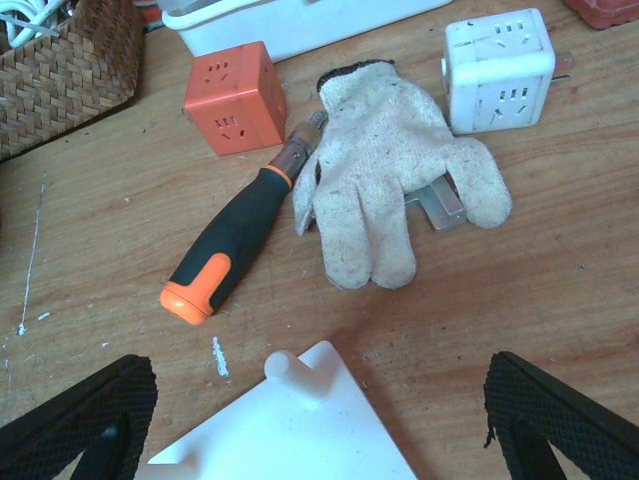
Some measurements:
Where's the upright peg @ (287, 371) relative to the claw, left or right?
Left.
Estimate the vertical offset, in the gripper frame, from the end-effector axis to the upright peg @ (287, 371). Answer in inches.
Down: 1.7 inches.
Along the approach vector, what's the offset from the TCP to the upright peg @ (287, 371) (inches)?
1.7 inches.
